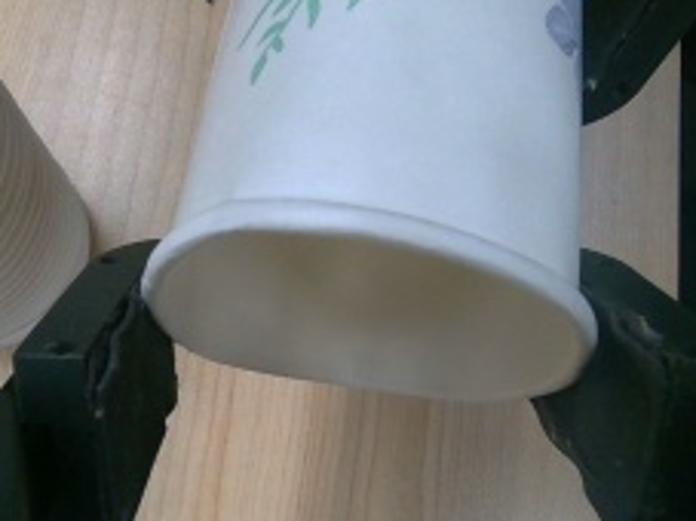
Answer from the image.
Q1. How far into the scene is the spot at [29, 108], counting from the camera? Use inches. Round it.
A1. 9

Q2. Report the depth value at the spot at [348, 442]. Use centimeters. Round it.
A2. 22

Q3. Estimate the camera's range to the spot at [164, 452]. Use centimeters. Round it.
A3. 21

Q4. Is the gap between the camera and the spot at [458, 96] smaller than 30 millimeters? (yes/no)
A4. no

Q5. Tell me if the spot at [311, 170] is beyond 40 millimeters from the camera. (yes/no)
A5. yes

